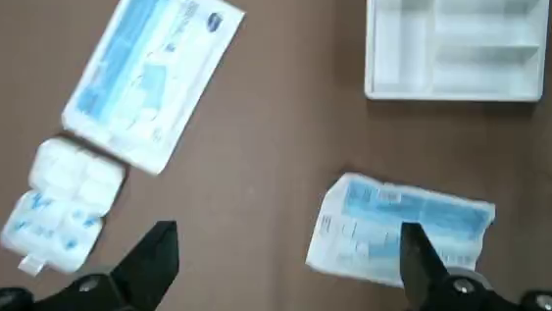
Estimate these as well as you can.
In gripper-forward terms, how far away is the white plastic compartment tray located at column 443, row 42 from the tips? 379 millimetres
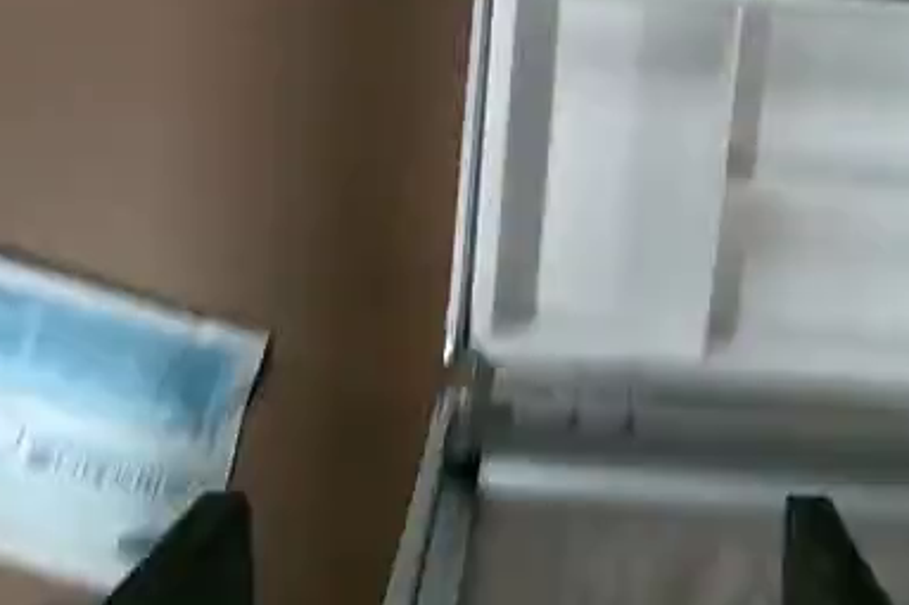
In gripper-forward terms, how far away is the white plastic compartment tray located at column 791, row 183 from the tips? 200 millimetres
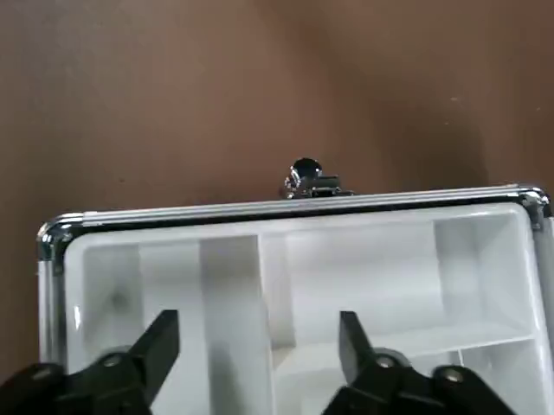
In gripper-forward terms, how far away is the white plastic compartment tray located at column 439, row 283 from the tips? 47 millimetres
